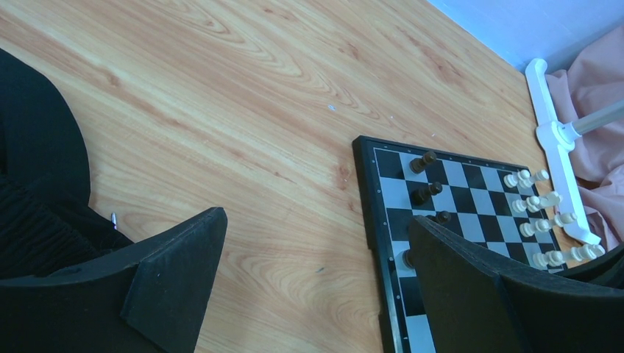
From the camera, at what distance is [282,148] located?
0.960ft

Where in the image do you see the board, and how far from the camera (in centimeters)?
[471, 190], 36.2 centimeters

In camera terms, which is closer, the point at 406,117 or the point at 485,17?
the point at 406,117

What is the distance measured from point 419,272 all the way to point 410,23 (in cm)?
46.9

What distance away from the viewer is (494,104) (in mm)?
505

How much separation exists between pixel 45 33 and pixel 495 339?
1.094 feet

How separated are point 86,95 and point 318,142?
0.634ft

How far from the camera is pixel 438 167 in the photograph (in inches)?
13.97

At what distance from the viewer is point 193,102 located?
271mm

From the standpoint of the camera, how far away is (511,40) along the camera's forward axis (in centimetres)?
58.6

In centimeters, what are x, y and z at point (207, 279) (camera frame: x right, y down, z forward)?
(-4.4, 4.0, 12.7)

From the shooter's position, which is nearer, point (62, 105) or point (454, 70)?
point (62, 105)

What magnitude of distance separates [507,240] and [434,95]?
0.211 metres

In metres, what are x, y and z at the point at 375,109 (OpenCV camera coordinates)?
(0.068, -0.082, 0.372)

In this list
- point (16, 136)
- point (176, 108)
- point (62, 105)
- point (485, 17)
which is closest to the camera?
point (16, 136)

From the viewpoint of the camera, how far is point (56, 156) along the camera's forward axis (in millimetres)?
180

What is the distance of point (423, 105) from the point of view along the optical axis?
41.8 centimetres

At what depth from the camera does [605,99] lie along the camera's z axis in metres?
0.514
